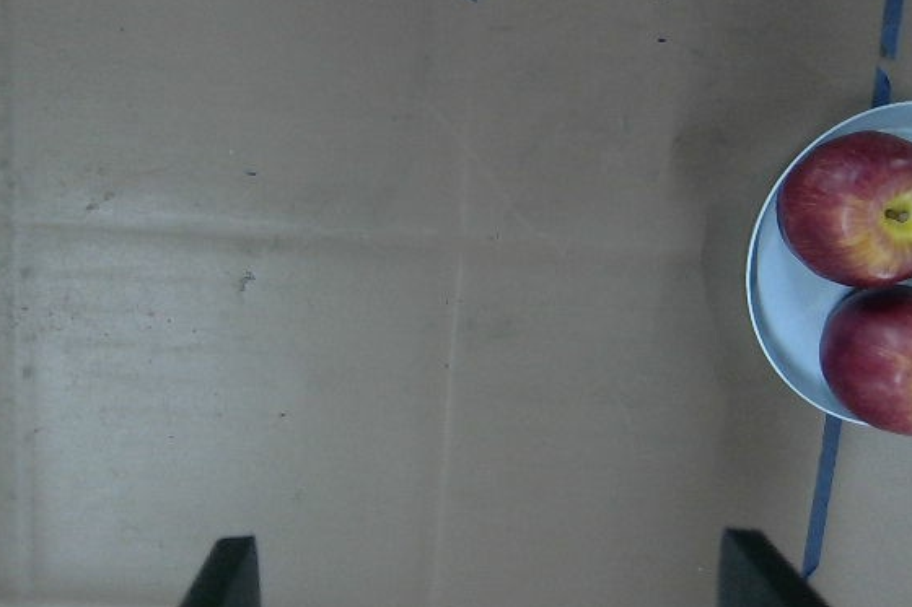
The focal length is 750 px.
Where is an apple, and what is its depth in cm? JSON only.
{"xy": [860, 205], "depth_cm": 36.4}
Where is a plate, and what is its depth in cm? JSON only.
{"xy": [792, 301], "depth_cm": 43.7}
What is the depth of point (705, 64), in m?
0.420
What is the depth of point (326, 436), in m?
0.448
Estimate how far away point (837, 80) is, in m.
0.423
